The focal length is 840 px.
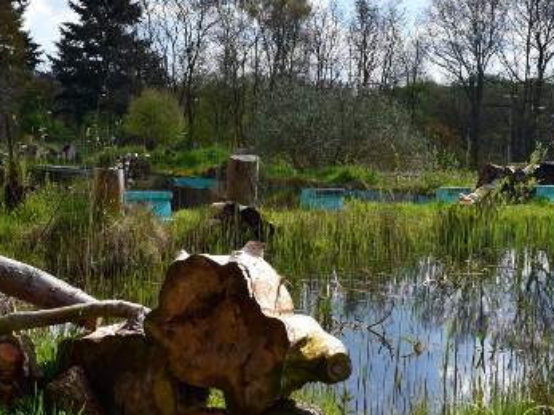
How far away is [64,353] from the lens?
3.29 meters

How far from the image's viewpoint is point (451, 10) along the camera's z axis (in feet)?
103

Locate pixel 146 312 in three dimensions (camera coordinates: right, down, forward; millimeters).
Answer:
(-466, 372, 3125)

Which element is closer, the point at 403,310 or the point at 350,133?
the point at 403,310

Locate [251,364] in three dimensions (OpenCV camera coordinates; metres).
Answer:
(-0.07, 0.48, 2.65)

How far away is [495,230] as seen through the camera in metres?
11.5

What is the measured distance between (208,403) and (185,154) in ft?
81.9

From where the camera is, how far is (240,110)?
111 feet

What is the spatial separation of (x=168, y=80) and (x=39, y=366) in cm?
3323

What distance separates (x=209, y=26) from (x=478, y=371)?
101 feet

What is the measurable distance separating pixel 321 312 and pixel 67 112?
1171 inches

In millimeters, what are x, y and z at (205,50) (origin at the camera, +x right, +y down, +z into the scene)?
(-2942, -6522, 34896)

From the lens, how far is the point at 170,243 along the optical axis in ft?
27.9

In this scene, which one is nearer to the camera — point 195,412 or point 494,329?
point 195,412

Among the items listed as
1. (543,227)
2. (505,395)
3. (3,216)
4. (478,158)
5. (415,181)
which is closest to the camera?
(505,395)

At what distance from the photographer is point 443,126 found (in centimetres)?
3293

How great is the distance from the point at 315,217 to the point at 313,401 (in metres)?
5.94

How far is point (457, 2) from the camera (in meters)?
31.2

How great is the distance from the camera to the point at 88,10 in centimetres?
3392

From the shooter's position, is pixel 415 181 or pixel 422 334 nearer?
pixel 422 334

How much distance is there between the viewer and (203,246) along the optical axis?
29.1 ft

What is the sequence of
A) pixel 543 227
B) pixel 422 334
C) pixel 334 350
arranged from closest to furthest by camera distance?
pixel 334 350, pixel 422 334, pixel 543 227

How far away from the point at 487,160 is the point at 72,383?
100 feet
